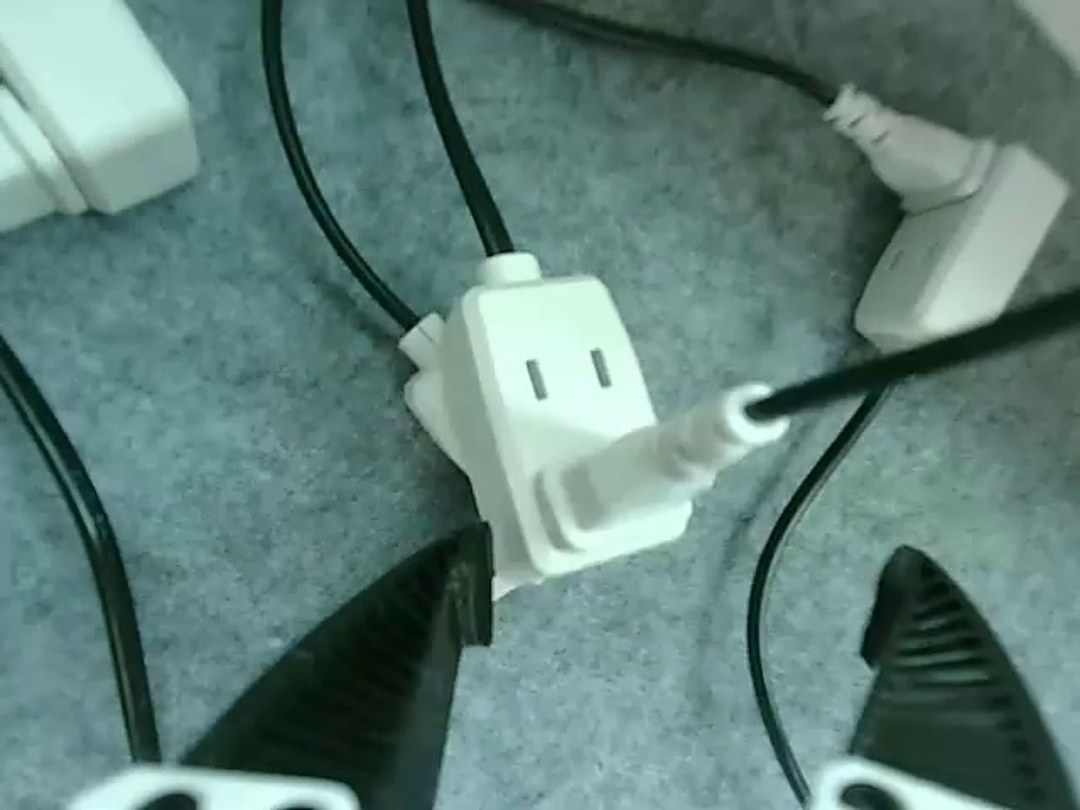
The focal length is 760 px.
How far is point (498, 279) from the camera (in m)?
0.147
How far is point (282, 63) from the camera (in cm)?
15.0
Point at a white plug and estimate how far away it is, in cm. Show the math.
Pixel: (615, 480)
Endpoints: (646, 428), (680, 505)
Size in pixels = √((680 − 646)² + (505 − 428)²) = 84 px
Physical size ≈ 1.4 cm
Distance = focal length × physical size / size in pixels = 760 × 1.4 / 84 = 12.7 cm
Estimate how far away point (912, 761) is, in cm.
8.2
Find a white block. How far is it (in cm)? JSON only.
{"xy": [540, 397], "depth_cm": 14.3}
